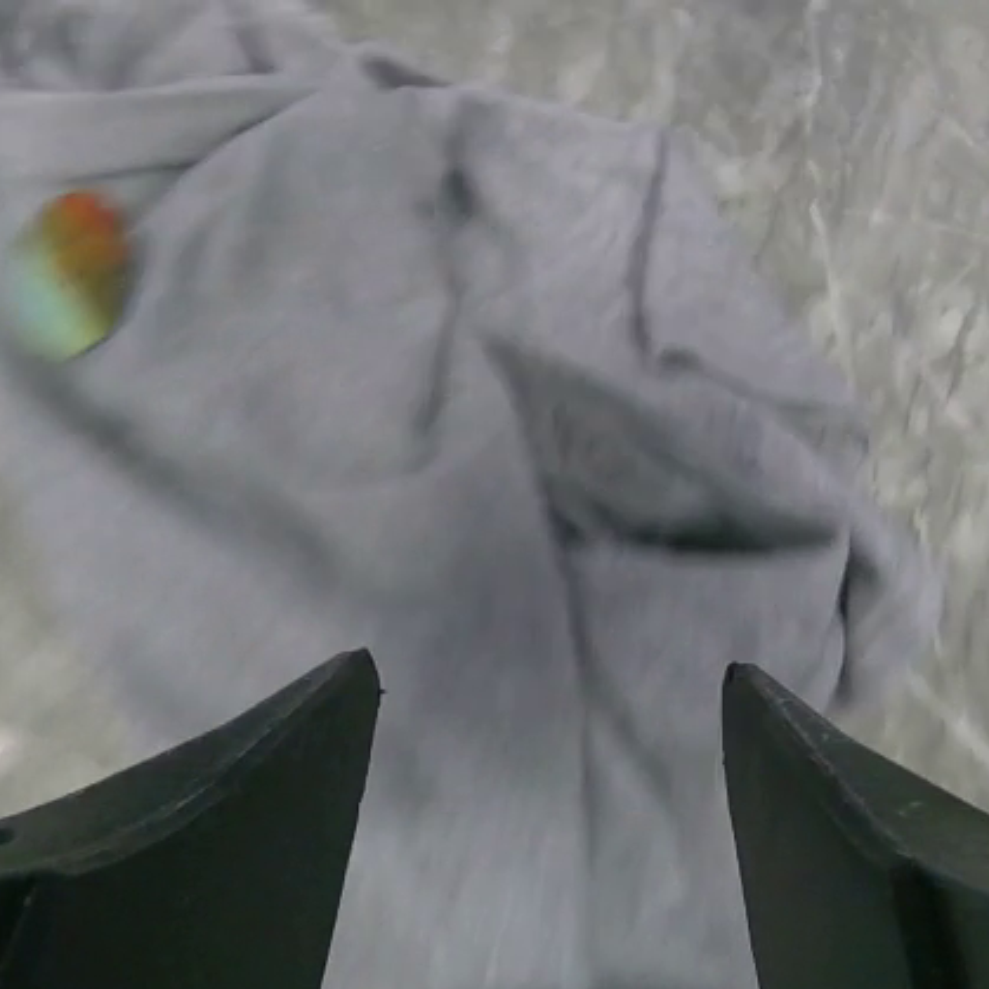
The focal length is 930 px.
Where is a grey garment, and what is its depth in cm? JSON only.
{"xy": [452, 395], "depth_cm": 27.3}
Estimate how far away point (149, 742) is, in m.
0.257
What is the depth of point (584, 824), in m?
0.270
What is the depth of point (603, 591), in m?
0.265
